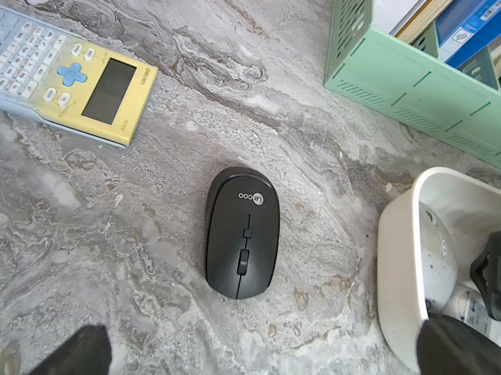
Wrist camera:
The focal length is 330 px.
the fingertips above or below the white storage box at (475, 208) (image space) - below
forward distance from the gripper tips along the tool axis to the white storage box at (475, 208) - 20.8 centimetres
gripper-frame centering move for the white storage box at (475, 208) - 21.5 centimetres to the right, 11.4 centimetres down
